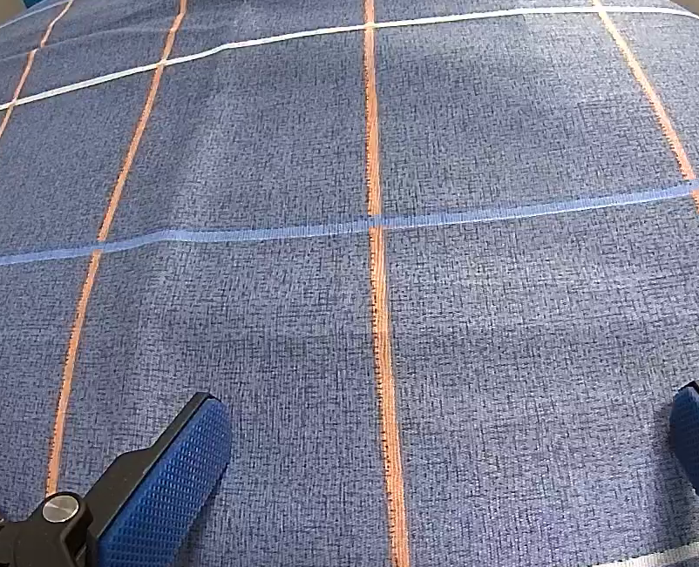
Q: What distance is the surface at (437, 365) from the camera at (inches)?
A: About 4.5 in
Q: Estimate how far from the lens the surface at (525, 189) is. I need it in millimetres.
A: About 133 mm
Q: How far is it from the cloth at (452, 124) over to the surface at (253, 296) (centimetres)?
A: About 7.4 cm
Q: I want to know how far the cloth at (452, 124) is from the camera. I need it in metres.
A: About 0.149 m
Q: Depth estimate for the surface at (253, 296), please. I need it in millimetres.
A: About 132 mm
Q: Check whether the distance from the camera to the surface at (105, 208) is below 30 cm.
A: Yes
